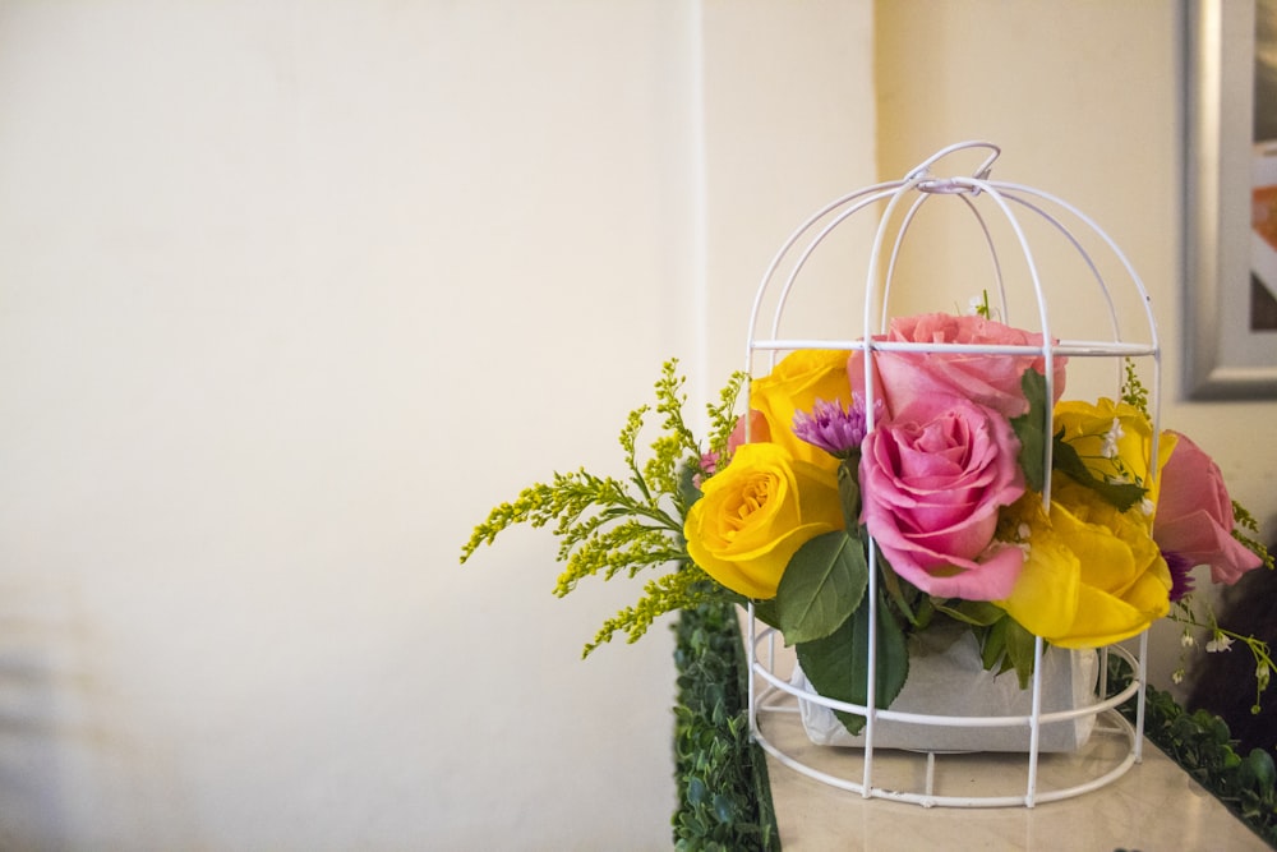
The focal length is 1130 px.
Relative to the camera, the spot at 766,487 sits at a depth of 42.7 centimetres.
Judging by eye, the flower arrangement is 39.9 centimetres from the camera.
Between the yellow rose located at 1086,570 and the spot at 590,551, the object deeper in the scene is the spot at 590,551.
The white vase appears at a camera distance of 44.9 centimetres.
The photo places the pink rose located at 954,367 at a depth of 41.2 centimetres.
